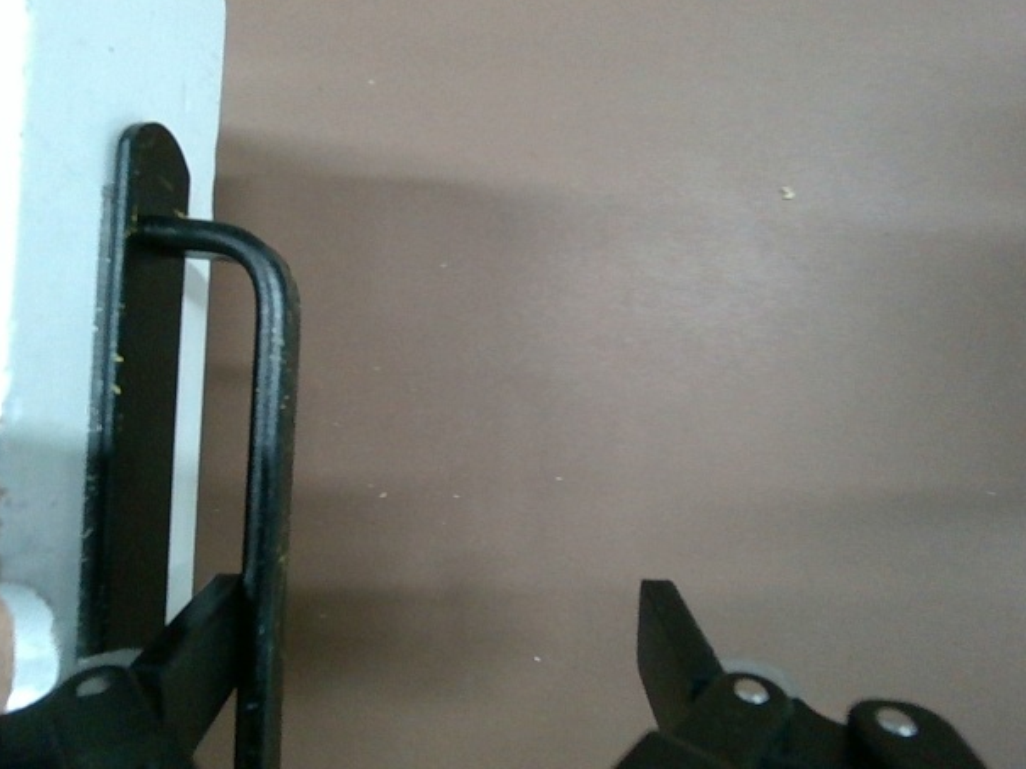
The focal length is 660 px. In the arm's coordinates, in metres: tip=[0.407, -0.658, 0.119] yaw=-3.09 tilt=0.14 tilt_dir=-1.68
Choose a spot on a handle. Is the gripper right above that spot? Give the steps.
Handle: at (268, 464)
Going straight down, the gripper lands at: (460, 523)
Error right in the image ≈ -0.035 m
Error up in the image ≈ 0.042 m
Image right, in the arm's axes = (cos(yaw), sin(yaw)) = (cos(-3.09), sin(-3.09)) = (-0.999, -0.052)
Image up, in the arm's axes = (-sin(yaw), cos(yaw)) = (0.052, -0.999)
Move = error right × image right + error up × image up = -0.035 × (-0.999, -0.052) + 0.042 × (0.052, -0.999) = (0.037, -0.040) m
Target = tip + move = (0.407, -0.658) + (0.037, -0.040) = (0.444, -0.698) m
Length of the move = √(0.037² + (-0.040)²) = 0.054 m
Lined up (within 0.02 m)? 0.054 ≥ 0.02, so no
